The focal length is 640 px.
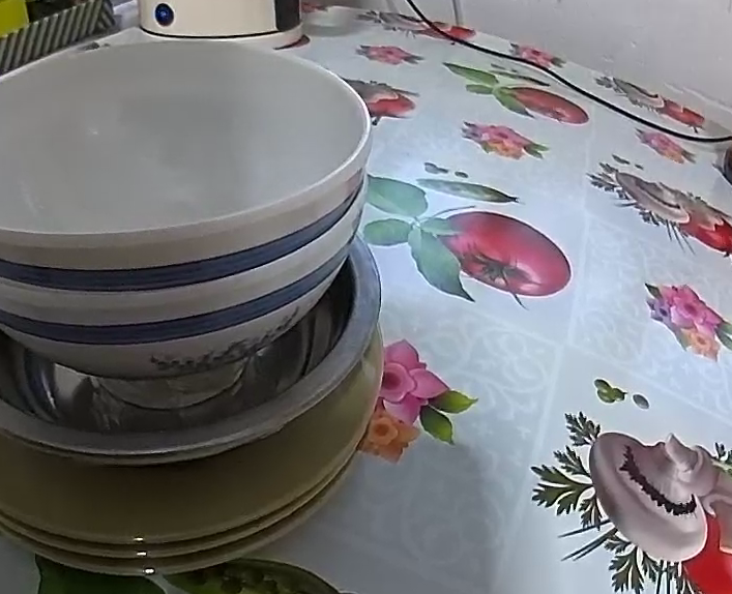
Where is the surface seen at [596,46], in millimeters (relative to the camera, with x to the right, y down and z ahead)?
(263, -285, 634)

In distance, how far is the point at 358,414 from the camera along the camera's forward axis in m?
0.184

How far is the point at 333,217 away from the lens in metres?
0.138

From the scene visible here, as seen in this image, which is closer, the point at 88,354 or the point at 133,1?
the point at 88,354

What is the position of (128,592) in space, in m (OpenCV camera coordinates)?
(-0.067, 0.084, 0.159)

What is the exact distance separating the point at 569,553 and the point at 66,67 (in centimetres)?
22.0

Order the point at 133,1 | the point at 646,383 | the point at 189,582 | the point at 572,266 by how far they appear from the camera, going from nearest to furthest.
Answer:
the point at 189,582 < the point at 646,383 < the point at 572,266 < the point at 133,1

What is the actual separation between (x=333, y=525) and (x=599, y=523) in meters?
0.095

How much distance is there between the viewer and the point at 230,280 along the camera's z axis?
0.124 metres

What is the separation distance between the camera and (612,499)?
0.211 meters

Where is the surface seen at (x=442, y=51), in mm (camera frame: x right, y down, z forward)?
(83, -236, 578)

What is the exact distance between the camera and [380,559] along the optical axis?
0.181m

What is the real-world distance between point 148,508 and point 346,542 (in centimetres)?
6.5

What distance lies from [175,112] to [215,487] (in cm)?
11.1

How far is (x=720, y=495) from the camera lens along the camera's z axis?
221 millimetres

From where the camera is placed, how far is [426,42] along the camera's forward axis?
1.940 ft

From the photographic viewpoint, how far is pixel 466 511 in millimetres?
198

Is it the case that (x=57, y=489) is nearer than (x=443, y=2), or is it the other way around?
(x=57, y=489)

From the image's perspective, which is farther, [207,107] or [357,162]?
[207,107]

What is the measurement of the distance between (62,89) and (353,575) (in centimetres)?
17.1

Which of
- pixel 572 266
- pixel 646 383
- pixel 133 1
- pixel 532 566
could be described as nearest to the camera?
pixel 532 566

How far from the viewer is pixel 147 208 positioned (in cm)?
16.9

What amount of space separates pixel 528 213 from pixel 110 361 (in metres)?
0.270
